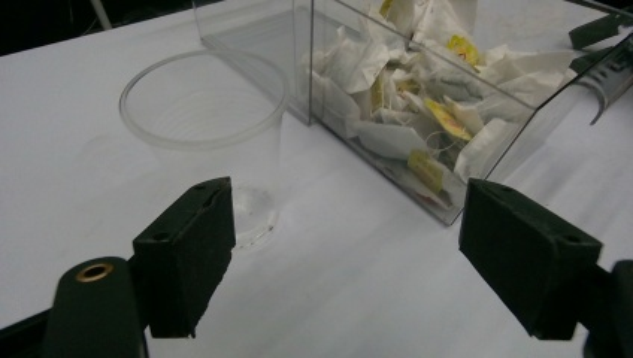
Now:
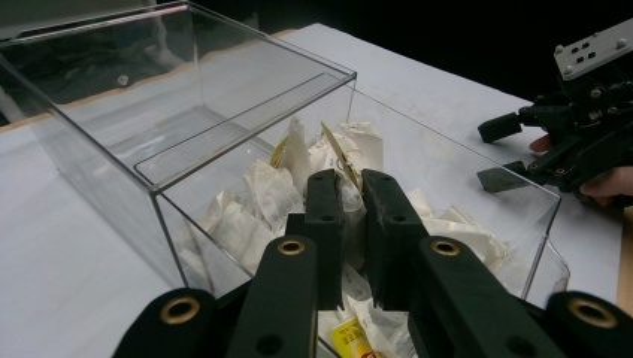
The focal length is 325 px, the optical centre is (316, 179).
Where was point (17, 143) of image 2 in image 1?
[169, 24]
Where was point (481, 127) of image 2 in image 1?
[572, 32]
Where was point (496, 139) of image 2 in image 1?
[586, 45]
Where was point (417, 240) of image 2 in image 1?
on the gripper
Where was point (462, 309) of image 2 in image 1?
on the gripper
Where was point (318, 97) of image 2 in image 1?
out of view
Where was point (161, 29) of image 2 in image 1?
out of view
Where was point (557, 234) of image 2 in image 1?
out of view
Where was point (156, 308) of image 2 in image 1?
on the gripper
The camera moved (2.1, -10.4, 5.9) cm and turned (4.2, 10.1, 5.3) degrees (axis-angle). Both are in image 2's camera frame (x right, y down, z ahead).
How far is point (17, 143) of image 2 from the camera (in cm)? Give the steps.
Same point in image 1: (169, 24)
Lens distortion: small
Without the rotation = (169, 24) rotated by (-4.2, -10.1, -5.3) degrees = (85, 56)
Disparity in y = 56 − 143 = -87 px
Pixels from centre = 56 − 179 = -123 px
Depth = (focal length × move down − pixels from centre × move ahead) ÷ disparity = (325 × (-10.4) − (-123) × 5.9) ÷ (-87) = (-3380 − (-725.7)) ÷ (-87) = -2654.3 ÷ (-87) = 30.5 cm
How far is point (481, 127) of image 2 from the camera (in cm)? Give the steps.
Same point in image 1: (572, 32)
Lens distortion: small
Without the rotation = (572, 32) rotated by (-4.2, -10.1, -5.3) degrees = (473, 56)
Disparity in y = 56 − 127 = -71 px
Pixels from centre = 56 − 179 = -123 px
Depth = (focal length × move down − pixels from centre × move ahead) ÷ disparity = (325 × (-10.4) − (-123) × 5.9) ÷ (-71) = (-3380 − (-725.7)) ÷ (-71) = -2654.3 ÷ (-71) = 37.4 cm
